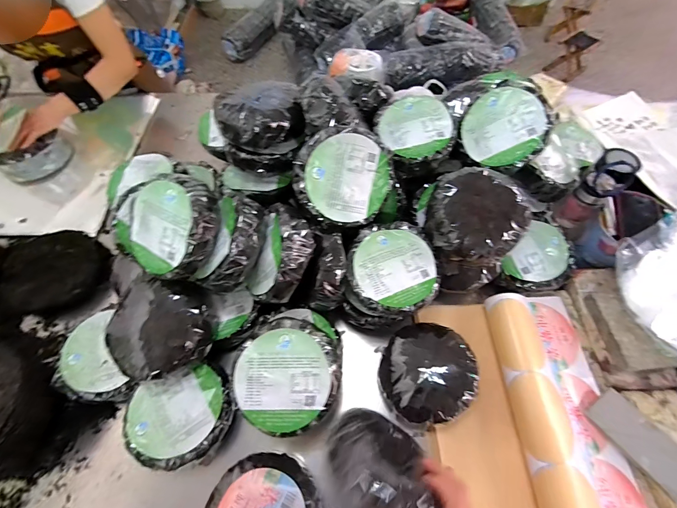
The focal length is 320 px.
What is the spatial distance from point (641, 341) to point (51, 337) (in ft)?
3.831

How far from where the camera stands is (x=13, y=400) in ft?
1.773

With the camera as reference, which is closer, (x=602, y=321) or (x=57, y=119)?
(x=602, y=321)

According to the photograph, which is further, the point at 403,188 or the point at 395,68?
the point at 395,68

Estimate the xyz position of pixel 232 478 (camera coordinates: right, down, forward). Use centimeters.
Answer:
(-16.6, 35.3, 51.2)

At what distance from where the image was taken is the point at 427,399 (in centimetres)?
54.2

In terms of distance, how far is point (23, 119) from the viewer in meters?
0.892

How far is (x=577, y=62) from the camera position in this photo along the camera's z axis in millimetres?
2075

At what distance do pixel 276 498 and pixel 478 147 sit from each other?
73.1cm

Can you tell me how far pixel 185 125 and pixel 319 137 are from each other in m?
0.722

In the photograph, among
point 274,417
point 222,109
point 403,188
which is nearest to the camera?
point 274,417

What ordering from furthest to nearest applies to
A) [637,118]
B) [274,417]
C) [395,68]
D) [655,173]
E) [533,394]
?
[395,68] > [637,118] > [655,173] > [533,394] > [274,417]

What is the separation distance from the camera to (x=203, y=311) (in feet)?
1.919

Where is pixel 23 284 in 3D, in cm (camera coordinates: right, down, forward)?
(-69.8, 6.9, 74.3)

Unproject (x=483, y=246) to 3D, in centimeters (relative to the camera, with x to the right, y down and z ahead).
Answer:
(25.8, -1.4, 56.4)

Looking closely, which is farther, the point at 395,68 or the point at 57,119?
the point at 395,68

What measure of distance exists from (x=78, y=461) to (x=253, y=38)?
2.580 meters

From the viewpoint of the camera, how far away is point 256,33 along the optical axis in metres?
2.347

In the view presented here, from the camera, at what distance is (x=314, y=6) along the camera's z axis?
77.05 inches

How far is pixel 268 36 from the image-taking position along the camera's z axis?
2.413 meters

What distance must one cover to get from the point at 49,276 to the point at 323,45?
6.241ft

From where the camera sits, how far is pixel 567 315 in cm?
65.1

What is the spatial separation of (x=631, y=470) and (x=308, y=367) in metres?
0.559
